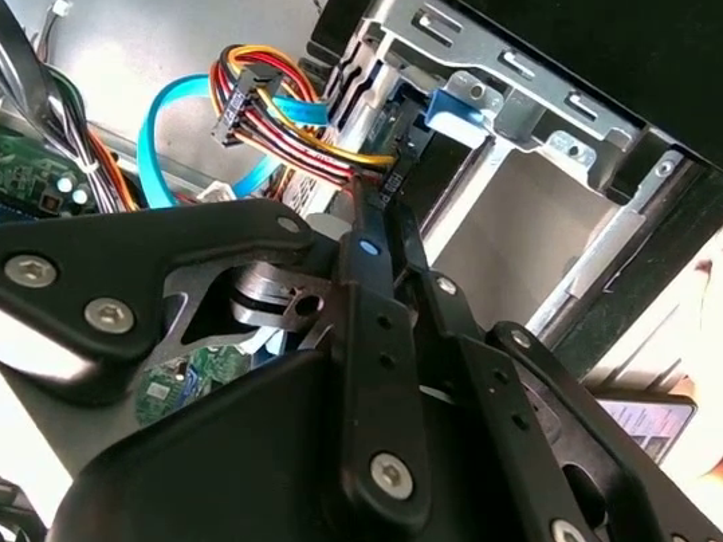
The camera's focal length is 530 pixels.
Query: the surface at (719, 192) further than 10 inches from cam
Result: nope
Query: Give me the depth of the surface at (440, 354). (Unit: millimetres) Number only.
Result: 104
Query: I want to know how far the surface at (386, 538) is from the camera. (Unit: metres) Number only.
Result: 0.062
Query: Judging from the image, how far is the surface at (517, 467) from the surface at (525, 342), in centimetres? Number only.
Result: 4.7
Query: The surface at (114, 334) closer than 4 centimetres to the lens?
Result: nope
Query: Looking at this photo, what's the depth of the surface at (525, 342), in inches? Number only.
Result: 4.7
